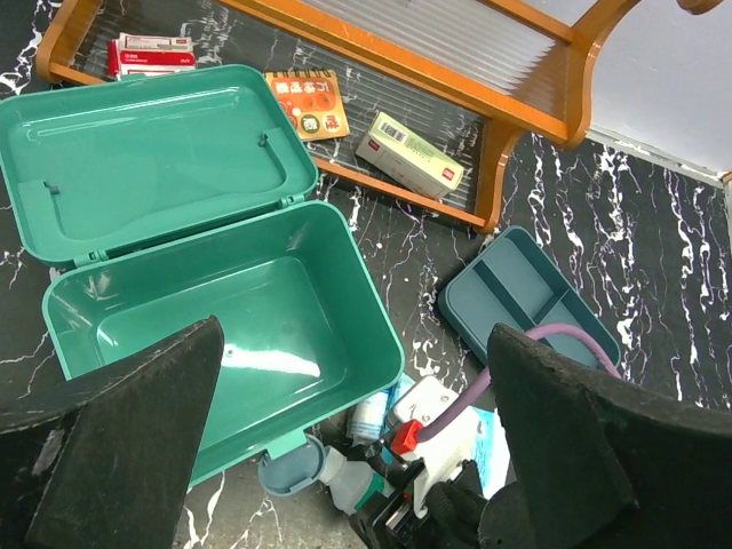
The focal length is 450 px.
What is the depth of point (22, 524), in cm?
6.6
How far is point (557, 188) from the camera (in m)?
0.622
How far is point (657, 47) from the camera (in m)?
0.555
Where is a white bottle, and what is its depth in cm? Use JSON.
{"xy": [351, 480], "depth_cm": 39.0}
